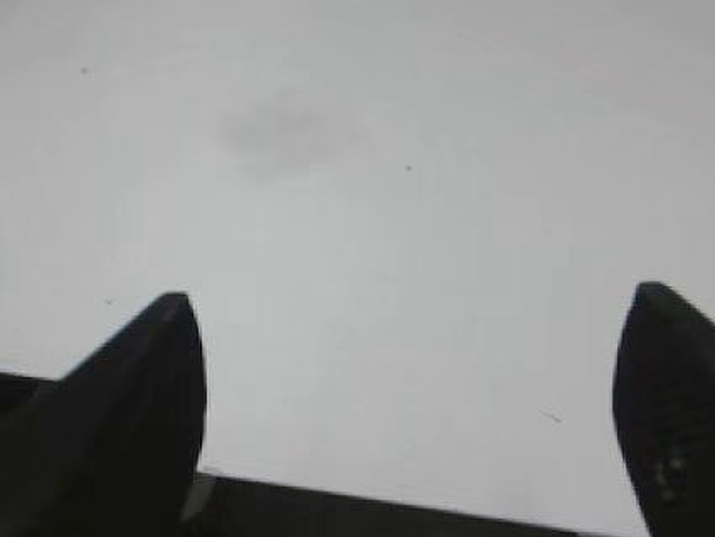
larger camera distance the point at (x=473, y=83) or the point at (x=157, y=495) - the point at (x=473, y=83)
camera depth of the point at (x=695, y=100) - 288 mm
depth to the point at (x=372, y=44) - 316 mm
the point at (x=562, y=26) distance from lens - 306 mm
